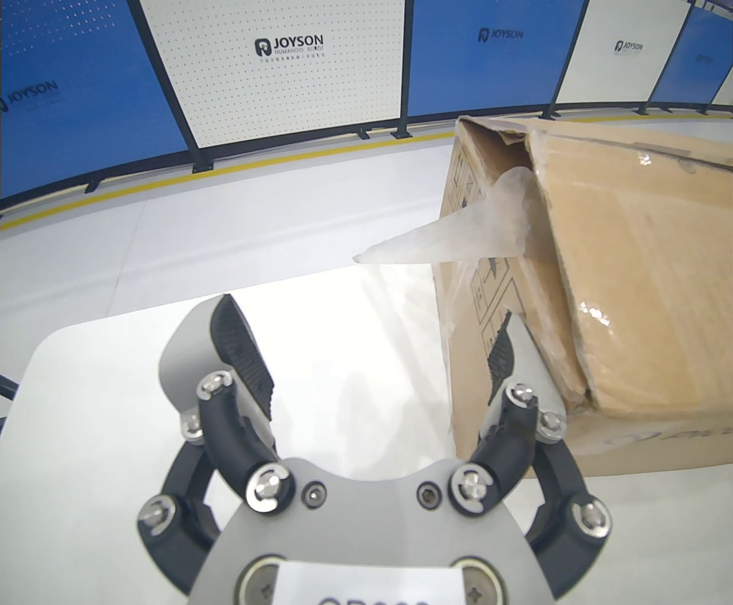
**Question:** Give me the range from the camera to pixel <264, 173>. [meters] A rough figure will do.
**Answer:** 1.8

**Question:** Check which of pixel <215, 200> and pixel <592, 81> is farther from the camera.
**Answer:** pixel <592, 81>

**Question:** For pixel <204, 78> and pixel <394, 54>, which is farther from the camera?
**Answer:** pixel <394, 54>

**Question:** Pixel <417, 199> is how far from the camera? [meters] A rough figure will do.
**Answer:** 1.6

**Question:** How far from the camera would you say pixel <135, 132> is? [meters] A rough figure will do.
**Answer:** 1.6

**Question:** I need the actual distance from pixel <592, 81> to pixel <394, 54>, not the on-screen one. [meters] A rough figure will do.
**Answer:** 2.0

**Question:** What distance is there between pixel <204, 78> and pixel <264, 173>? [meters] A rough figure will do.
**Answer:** 0.6

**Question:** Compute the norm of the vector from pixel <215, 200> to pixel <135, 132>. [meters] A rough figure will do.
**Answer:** 0.7

